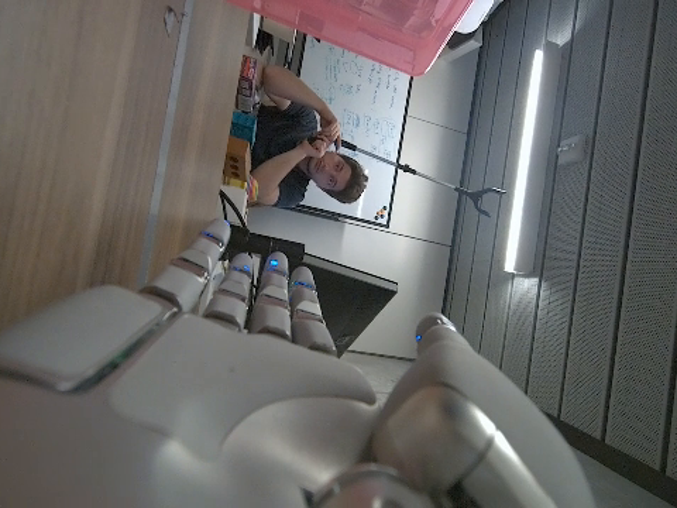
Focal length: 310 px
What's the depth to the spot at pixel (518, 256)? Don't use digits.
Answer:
one hundred seventy-seven centimetres
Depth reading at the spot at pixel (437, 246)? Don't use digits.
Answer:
two hundred fifty-one centimetres
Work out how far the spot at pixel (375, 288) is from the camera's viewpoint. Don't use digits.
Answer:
eighty-four centimetres
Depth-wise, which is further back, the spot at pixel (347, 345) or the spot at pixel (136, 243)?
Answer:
the spot at pixel (347, 345)
